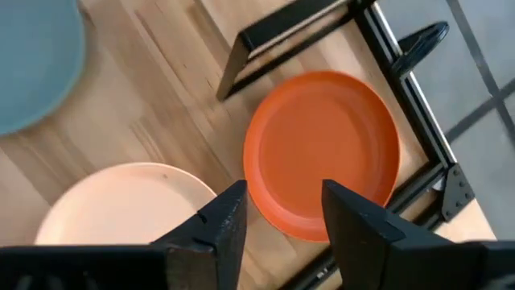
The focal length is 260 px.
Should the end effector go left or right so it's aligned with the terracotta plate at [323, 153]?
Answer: right
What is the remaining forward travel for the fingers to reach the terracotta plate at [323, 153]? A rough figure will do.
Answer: 21 cm
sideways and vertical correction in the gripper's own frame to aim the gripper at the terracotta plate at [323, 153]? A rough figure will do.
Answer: right by 6 cm / down by 7 cm
